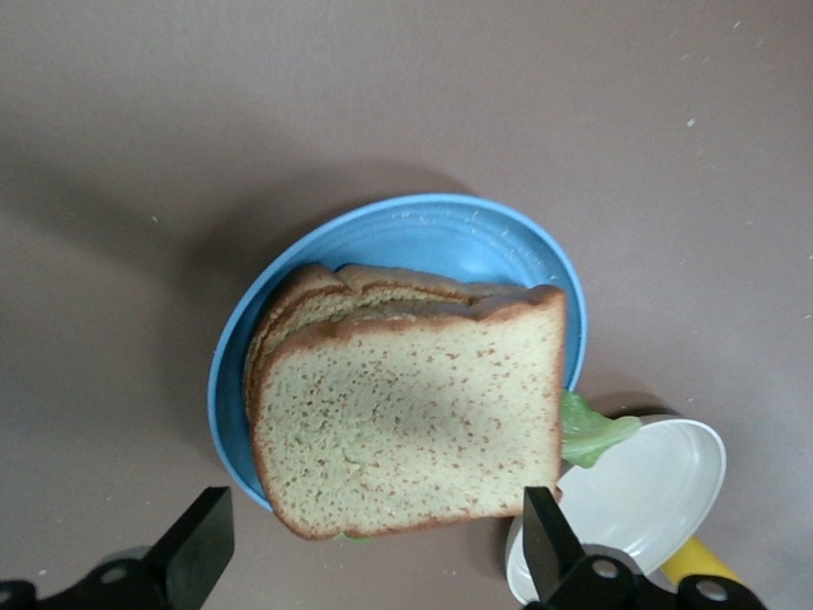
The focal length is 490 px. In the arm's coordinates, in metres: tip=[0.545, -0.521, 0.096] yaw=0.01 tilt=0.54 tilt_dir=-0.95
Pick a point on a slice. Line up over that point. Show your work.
Slice: at (408, 416)
Where the gripper would land: (354, 426)
Offset right in the image ~ 0.022 m
Offset up in the image ~ 0.001 m
Image right, in the arm's axes = (cos(yaw), sin(yaw)) = (cos(0.01), sin(0.01)) = (1.000, 0.010)
Image up, in the arm's axes = (-sin(yaw), cos(yaw)) = (-0.010, 1.000)
Move = offset right * image right + offset up * image up = 0.022 * (1.000, 0.010) + 0.001 * (-0.010, 1.000) = (0.022, 0.001) m
Target = tip + move = (0.545, -0.521) + (0.022, 0.001) = (0.567, -0.520) m
Length of the move = sqrt(0.022**2 + 0.001**2) = 0.022 m
Lined up before the move (within 0.02 m)? 0.022 >= 0.02, so no
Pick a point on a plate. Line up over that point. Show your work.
Plate: at (466, 238)
Where the gripper would land: (354, 426)
Offset right in the image ~ 0.073 m
Offset up in the image ~ 0.046 m
Image right, in the arm's axes = (cos(yaw), sin(yaw)) = (cos(0.01), sin(0.01)) = (1.000, 0.010)
Image up, in the arm's axes = (-sin(yaw), cos(yaw)) = (-0.010, 1.000)
Move = offset right * image right + offset up * image up = 0.073 * (1.000, 0.010) + 0.046 * (-0.010, 1.000) = (0.073, 0.047) m
Target = tip + move = (0.545, -0.521) + (0.073, 0.047) = (0.618, -0.474) m
Length of the move = sqrt(0.073**2 + 0.047**2) = 0.087 m
Lined up before the move (within 0.02 m)? 0.087 >= 0.02, so no
